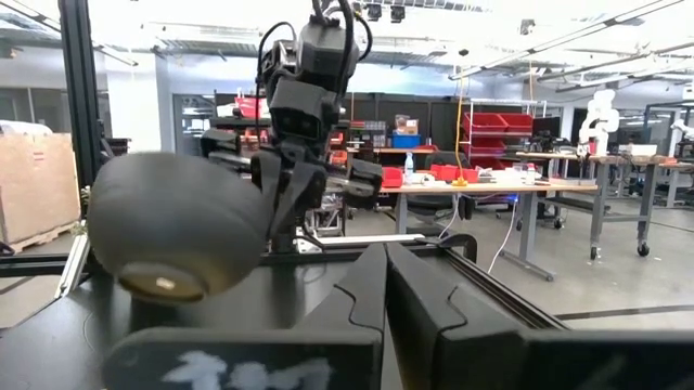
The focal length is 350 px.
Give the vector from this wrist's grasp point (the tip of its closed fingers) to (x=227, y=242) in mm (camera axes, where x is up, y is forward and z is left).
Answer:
(-16, 154, 101)

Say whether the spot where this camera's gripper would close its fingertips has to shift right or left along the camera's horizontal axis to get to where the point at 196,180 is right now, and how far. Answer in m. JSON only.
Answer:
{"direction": "left", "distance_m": 0.119}

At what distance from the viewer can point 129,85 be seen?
15.200 ft

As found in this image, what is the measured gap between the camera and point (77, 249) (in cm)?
60.7

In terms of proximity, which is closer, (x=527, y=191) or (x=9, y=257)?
(x=9, y=257)

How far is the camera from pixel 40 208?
10.332 ft

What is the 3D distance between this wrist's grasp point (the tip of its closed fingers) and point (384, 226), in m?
3.35

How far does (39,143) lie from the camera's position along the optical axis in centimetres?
316.3

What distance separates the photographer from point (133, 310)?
1.687 feet

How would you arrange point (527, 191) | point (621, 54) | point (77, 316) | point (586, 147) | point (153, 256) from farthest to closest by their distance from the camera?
point (621, 54) → point (586, 147) → point (527, 191) → point (77, 316) → point (153, 256)

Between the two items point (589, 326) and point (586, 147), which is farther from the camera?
point (586, 147)

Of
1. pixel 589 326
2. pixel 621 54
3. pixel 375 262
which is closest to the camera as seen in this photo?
pixel 375 262

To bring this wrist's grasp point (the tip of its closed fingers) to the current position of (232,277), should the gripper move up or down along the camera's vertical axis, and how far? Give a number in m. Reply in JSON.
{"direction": "down", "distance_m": 0.047}

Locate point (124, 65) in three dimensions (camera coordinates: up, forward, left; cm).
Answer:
(173.2, 461.6, 296.8)

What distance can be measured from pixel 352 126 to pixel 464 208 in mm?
1381

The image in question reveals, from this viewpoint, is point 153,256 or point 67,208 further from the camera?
point 67,208

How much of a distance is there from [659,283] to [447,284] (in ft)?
10.94

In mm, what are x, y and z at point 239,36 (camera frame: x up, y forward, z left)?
(2169, 4743, 1480)

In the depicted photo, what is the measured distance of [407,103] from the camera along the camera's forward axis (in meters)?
3.94

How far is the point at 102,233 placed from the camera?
0.795ft

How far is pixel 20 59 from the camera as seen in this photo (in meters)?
4.24

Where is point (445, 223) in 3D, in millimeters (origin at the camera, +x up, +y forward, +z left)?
(-264, 3380, -930)

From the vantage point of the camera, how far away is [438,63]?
4.89 meters

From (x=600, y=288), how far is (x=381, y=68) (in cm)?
363.3

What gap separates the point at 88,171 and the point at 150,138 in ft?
15.48

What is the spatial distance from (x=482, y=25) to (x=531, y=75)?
1.16m

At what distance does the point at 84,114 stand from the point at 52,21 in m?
5.00
